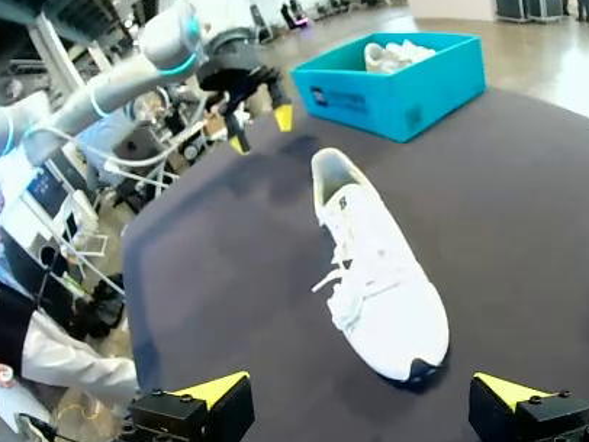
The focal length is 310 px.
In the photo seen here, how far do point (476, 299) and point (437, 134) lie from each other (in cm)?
35.6

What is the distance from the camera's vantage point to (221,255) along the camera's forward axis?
1.774 feet

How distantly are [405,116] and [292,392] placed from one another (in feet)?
1.56

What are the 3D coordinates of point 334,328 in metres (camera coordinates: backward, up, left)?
(-0.339, -0.125, -0.044)

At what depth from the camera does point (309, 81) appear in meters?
0.68

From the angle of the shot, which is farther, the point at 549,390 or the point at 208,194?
the point at 208,194

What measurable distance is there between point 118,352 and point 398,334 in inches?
87.94

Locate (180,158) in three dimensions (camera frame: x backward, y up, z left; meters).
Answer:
(-3.804, 0.847, 1.525)

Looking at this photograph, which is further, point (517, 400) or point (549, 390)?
point (549, 390)

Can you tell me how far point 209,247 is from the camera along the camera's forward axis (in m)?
0.58

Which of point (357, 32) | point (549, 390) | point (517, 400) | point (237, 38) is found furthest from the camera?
point (357, 32)

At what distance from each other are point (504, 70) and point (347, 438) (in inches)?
130.51

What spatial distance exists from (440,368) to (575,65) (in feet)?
12.46

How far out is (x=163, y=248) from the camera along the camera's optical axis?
0.67 metres

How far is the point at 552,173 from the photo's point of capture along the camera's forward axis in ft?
1.12

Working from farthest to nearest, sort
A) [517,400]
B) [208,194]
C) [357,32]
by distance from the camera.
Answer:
[357,32] > [208,194] > [517,400]

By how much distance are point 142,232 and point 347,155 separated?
23.66 inches

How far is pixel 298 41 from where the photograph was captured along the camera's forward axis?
5.78m

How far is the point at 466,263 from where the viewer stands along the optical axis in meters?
0.32

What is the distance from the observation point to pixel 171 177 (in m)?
3.03

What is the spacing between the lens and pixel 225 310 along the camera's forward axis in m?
0.44

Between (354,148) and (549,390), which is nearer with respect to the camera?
(549,390)

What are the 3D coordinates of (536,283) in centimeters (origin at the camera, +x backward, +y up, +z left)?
(-25.4, -6.2, -26.4)
